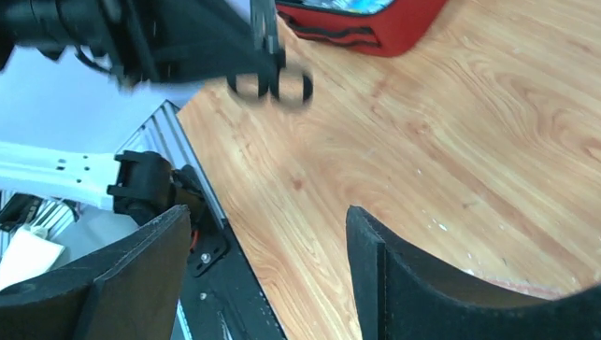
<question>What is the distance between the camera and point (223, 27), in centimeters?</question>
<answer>24.1 cm or so.</answer>
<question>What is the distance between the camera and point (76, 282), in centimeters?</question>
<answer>7.5 cm or so.</answer>
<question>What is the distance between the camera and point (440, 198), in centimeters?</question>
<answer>43.3 cm or so.</answer>
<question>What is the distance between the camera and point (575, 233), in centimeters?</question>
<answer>35.7 cm or so.</answer>
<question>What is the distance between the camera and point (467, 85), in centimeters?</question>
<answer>47.1 cm or so.</answer>
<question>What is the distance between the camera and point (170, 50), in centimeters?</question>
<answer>25.2 cm or so.</answer>
